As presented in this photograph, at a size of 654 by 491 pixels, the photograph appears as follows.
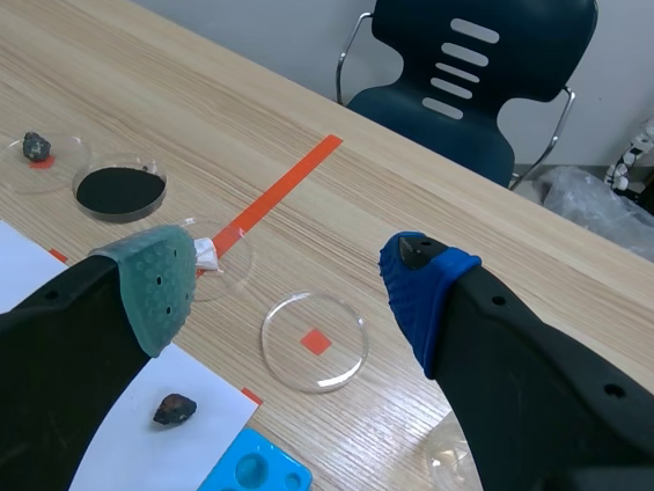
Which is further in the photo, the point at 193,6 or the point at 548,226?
the point at 193,6

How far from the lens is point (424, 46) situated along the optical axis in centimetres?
102.5

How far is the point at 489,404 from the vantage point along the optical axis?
0.09 m

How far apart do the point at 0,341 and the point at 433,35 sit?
3.546 ft

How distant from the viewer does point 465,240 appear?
0.49 meters

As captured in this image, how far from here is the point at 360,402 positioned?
14.58 inches

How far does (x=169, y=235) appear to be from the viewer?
0.13 m

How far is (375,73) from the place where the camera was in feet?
4.00

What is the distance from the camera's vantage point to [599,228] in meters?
1.47

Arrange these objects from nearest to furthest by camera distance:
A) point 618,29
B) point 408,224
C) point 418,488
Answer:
point 418,488
point 408,224
point 618,29

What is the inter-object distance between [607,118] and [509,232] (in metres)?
1.30

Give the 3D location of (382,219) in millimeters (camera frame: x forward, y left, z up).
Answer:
(495, -61, 29)

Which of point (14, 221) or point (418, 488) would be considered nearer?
point (418, 488)

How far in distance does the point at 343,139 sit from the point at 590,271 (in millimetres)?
324

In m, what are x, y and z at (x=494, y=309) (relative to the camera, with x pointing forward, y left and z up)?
(0.091, -0.034, -0.013)

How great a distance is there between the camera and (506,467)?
8.8 centimetres

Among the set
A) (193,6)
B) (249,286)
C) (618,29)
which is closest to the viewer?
(249,286)

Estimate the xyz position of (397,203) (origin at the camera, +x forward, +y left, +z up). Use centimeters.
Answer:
(51.3, -8.0, 4.8)

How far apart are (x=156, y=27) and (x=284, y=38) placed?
54.6 centimetres

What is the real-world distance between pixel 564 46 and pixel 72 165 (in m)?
0.89

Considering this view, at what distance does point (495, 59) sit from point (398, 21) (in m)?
0.23

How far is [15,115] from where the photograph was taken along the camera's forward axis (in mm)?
503

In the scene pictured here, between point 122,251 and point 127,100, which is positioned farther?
point 127,100
